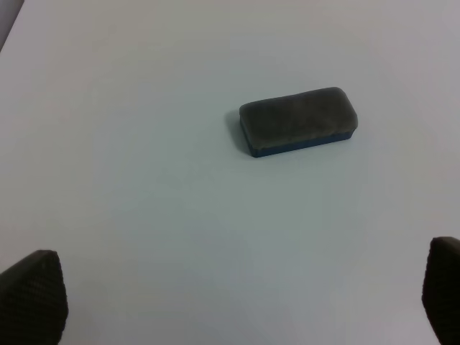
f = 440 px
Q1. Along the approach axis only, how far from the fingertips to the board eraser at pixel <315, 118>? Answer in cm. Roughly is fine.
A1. I'd say 32 cm.

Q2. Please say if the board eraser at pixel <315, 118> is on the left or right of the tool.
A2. The board eraser at pixel <315, 118>? right.

